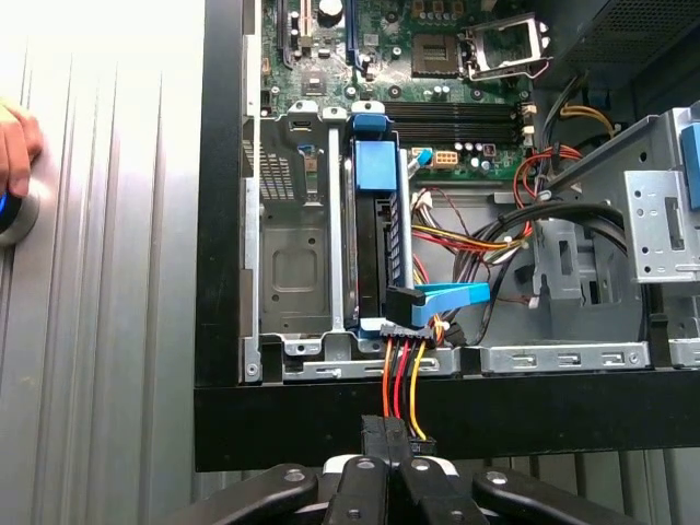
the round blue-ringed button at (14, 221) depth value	340 mm
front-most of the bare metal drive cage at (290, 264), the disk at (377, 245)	The disk
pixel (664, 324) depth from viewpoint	209 mm
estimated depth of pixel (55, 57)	381 mm
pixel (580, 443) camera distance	194 mm
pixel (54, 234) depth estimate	358 mm
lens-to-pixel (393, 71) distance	383 mm
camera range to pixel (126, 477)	334 mm
